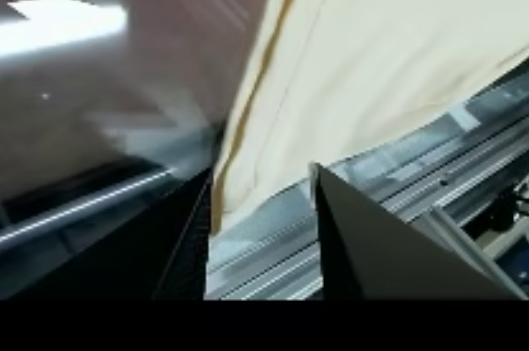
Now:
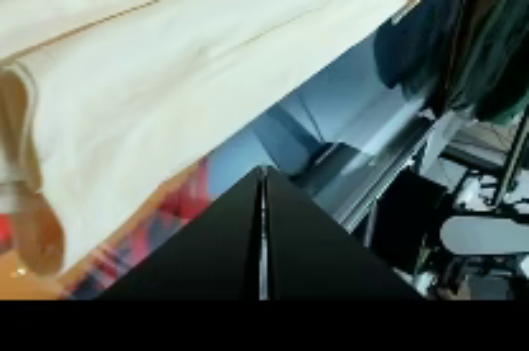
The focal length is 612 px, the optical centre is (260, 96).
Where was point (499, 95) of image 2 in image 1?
out of view
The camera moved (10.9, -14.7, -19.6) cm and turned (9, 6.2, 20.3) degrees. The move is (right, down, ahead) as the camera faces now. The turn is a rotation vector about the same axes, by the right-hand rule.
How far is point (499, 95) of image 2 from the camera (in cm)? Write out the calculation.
Match in image 1: out of view, so can't triangulate
Depth by eye ≈ 95.2 cm
